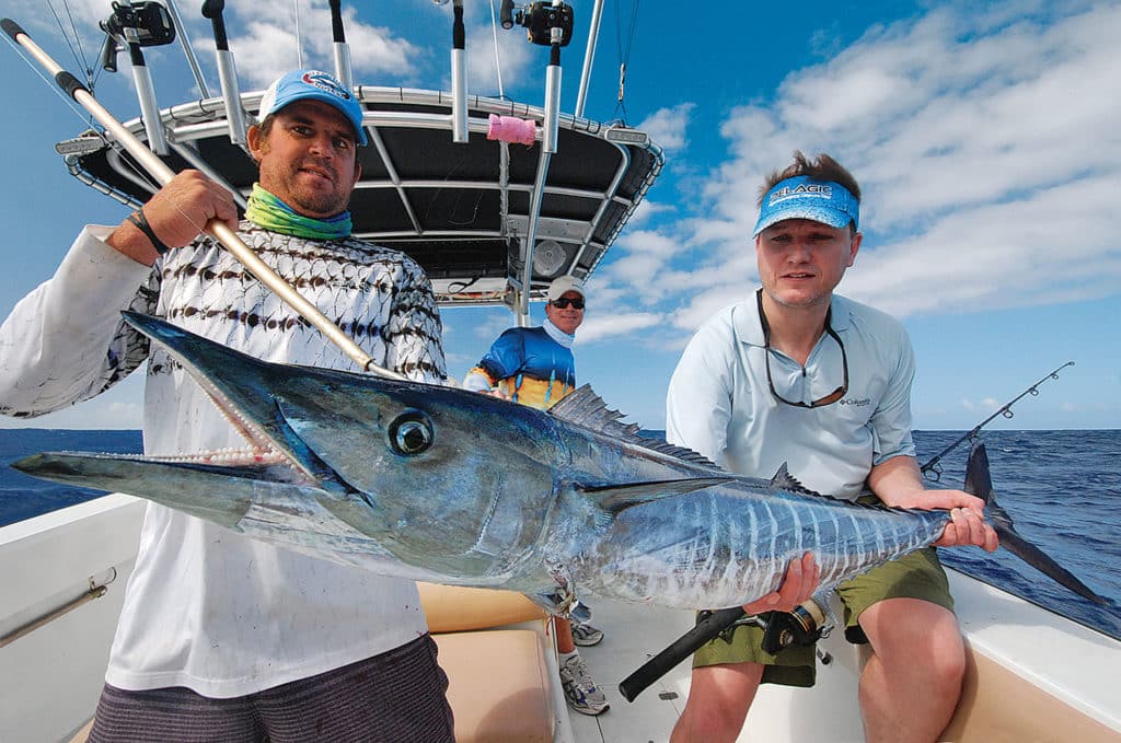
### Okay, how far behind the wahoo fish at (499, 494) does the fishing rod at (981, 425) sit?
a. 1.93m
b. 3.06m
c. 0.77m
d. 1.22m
a

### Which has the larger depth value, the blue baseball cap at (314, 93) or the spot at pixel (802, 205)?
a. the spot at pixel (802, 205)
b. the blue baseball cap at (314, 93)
a

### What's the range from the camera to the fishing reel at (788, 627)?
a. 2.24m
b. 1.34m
b

